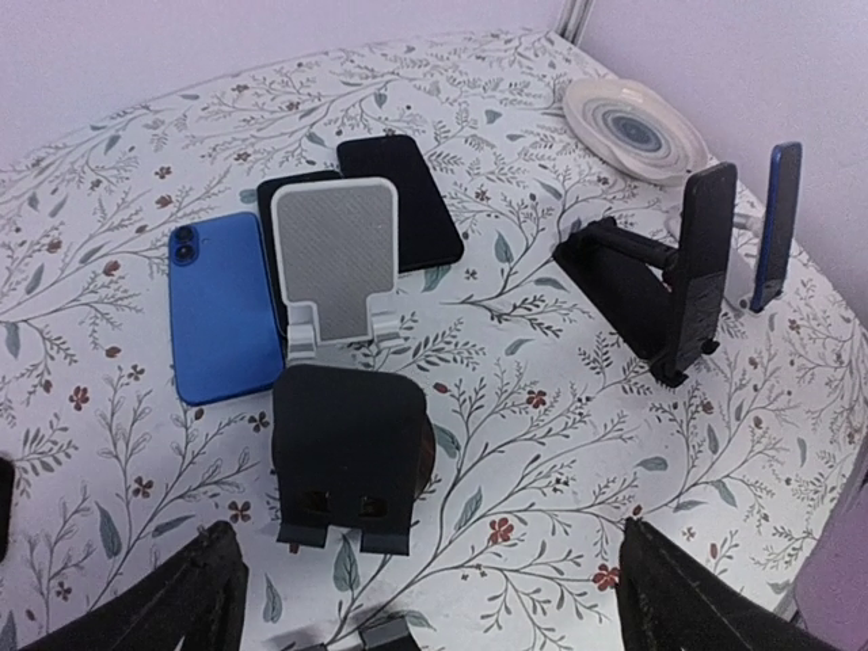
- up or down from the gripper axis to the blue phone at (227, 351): down
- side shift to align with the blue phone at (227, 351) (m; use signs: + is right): -0.13
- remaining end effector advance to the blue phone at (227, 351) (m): 0.17
